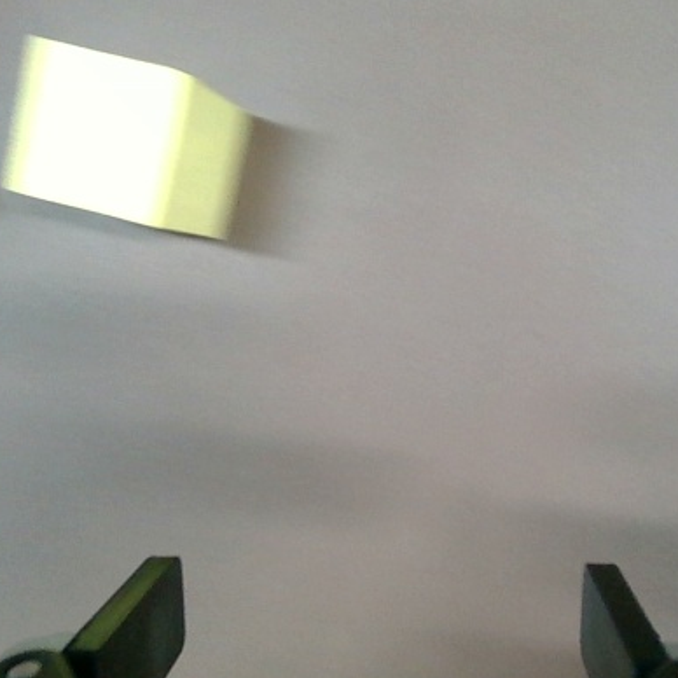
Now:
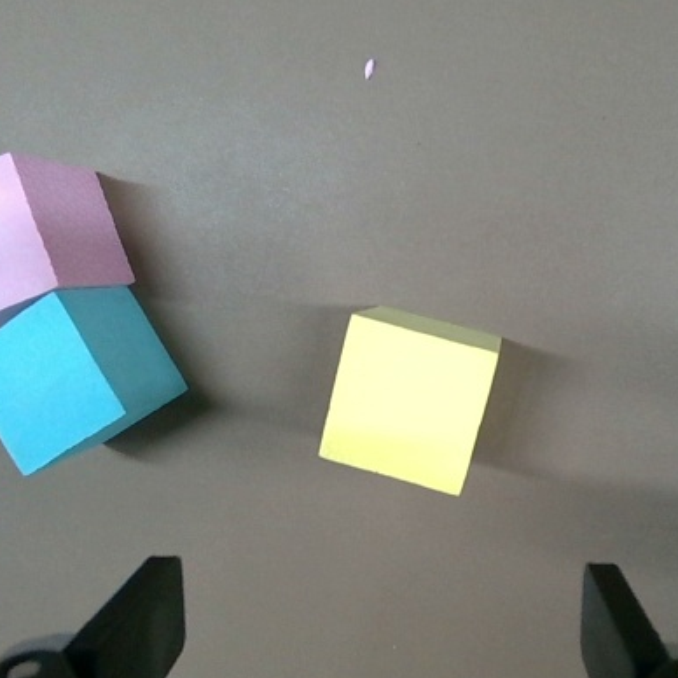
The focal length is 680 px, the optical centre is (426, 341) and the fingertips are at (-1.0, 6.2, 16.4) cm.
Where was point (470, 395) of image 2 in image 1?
[161, 118]
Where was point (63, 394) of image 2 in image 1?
out of view
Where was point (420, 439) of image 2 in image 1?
[113, 169]
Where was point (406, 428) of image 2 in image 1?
[100, 159]
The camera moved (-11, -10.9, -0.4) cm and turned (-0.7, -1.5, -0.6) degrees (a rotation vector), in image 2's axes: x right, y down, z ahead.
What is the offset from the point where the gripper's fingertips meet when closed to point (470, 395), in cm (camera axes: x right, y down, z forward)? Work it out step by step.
Match in image 1: (161, 118)
Lens distortion: small
With the camera's turn undone = (161, 118) rotated by (0.7, 1.5, 0.6) degrees = (183, 108)
Shift in x = 183 − 470 = -287 px
Pixels from centre = 183 − 426 = -243 px
Depth = (focal length × move right − pixels from centre × move ahead) ÷ shift = (680 × (-11) − (-243) × (-0.4)) ÷ (-287) = (-7480 − 97.2) ÷ (-287) = -7577.2 ÷ (-287) = 26.4 cm
Right of the camera = (x − centre x) × depth ÷ focal length = (470 − 426) × 26.4 ÷ 680 = 1.7 cm
Down from the camera = (y − centre y) × depth ÷ focal length = (395 − 341) × 26.4 ÷ 680 = 2.1 cm
Offset = (right, down, depth) − fingertips = (1.7, 2.1, 26.4) − (-1.0, 6.2, 16.4) = (2.7, -4.1, 10.0) cm
Between the fingers? no
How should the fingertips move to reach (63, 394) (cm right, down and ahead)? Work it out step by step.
Match in image 1: out of view, so can't triangulate
Depth ≈ 28.8 cm
Right of the camera = (x − centre x) × depth ÷ focal length = (63 − 426) × 28.8 ÷ 680 = -15.4 cm
Down from the camera = (y − centre y) × depth ÷ focal length = (394 − 341) × 28.8 ÷ 680 = 2.2 cm
Offset = (right, down, depth) − fingertips = (-15.4, 2.2, 28.8) − (-1.0, 6.2, 16.4) = (-14.4, -4.0, 12.4) cm
Between the fingers? no
